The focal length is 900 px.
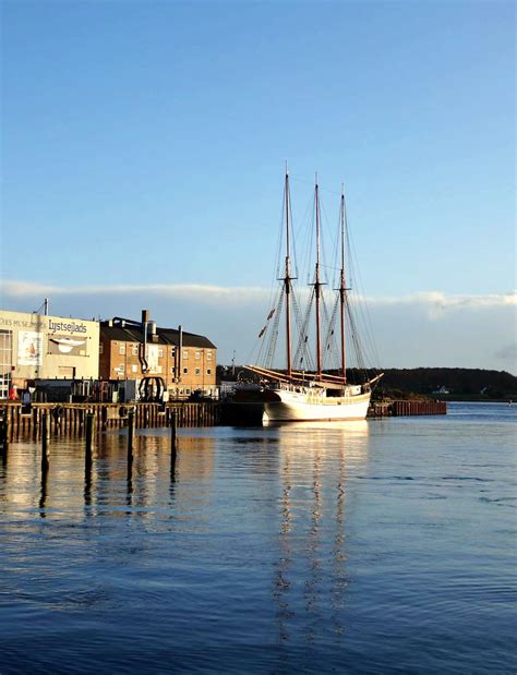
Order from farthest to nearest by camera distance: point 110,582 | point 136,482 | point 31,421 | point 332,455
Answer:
point 31,421 > point 332,455 > point 136,482 > point 110,582

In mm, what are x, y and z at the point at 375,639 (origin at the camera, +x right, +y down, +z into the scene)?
(2083, 5368, 16078)

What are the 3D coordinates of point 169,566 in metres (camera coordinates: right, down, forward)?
(-2.12, 5.45, 21.55)

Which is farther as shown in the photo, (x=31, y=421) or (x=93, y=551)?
(x=31, y=421)

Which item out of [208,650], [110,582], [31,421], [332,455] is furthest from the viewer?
[31,421]

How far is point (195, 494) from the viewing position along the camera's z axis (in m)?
35.5

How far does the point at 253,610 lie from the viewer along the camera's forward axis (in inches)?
699

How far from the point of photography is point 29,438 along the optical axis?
2648 inches

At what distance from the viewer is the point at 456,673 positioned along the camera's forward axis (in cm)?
1434

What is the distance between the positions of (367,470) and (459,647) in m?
31.8

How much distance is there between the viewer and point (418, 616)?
17.6 meters

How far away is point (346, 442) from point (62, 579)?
2175 inches

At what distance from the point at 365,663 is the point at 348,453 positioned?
151 feet

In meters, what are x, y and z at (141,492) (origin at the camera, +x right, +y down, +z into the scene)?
(-4.62, 6.10, 35.66)

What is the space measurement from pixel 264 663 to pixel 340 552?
929 cm

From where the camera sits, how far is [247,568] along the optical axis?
21.5m

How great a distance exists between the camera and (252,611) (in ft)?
58.0

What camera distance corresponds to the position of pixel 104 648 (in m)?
15.2

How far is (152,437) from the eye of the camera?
73.7 m

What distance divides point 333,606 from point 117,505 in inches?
591

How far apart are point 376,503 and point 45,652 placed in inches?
800

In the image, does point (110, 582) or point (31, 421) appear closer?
point (110, 582)

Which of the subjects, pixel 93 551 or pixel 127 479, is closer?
pixel 93 551
